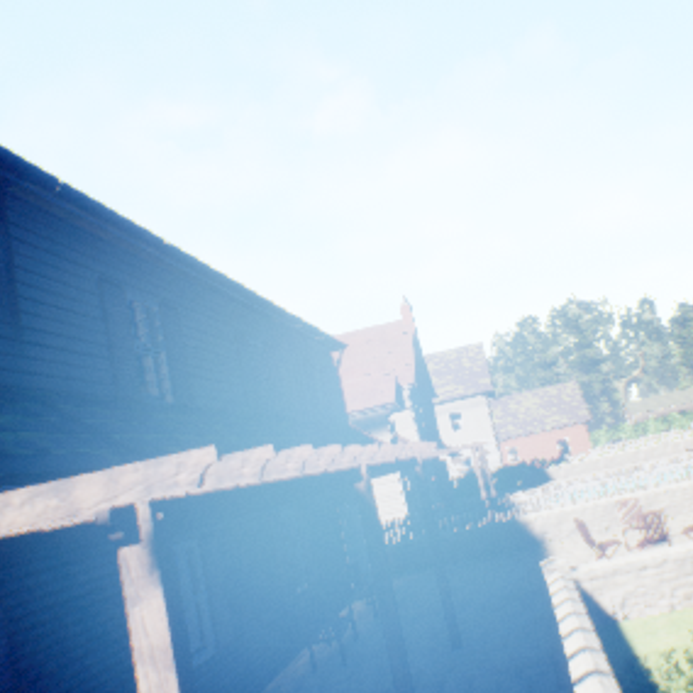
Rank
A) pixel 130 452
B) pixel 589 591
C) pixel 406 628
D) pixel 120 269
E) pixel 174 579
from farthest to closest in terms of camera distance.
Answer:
pixel 406 628 → pixel 589 591 → pixel 120 269 → pixel 130 452 → pixel 174 579

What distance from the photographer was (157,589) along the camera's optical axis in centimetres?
322

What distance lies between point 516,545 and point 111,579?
49.4ft

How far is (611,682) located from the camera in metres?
6.54

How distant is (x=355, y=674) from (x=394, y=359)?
104 ft

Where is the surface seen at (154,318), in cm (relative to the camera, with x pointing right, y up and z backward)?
(-278, 42, -1186)

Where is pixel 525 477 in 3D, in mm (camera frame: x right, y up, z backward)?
(11551, -8282, -48756)

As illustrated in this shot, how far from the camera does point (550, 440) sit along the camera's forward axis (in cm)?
7613

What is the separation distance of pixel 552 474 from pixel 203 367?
39289 millimetres

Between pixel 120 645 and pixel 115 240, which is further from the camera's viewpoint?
pixel 115 240

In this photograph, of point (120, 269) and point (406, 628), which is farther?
point (406, 628)

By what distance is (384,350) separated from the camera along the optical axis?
44.4 m

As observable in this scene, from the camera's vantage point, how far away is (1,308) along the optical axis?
26.9ft

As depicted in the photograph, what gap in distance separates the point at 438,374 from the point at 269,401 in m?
46.3

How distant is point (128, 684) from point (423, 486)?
5354 mm

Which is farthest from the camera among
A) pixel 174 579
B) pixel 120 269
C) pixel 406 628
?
pixel 406 628

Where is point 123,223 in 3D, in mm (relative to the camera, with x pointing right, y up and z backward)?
(-2865, 1612, -10472)

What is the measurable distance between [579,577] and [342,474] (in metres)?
6.59

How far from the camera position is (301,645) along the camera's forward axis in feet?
48.6

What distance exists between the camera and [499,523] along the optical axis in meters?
21.9

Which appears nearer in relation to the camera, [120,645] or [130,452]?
[130,452]

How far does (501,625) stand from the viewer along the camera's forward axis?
13.0m

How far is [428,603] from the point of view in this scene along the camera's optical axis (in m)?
16.5
